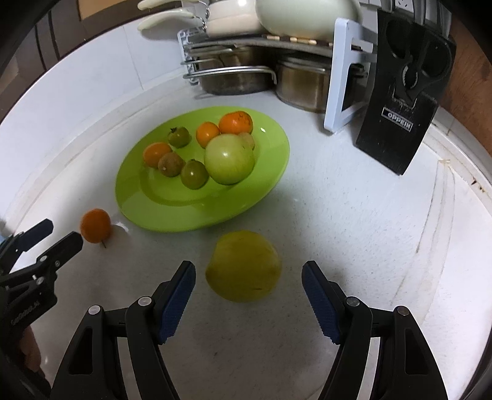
(1) Turn the picture upside down. Is the loose orange located at (x=95, y=225) now to the left or right of the yellow-green fruit located at (x=243, y=266)?
Solution: right
(2) If a zoomed-in crop is centered on the yellow-green fruit located at (x=243, y=266) and I want it on the loose orange located at (x=95, y=225) instead, which way do I slide the crop, left or right?
Solution: left
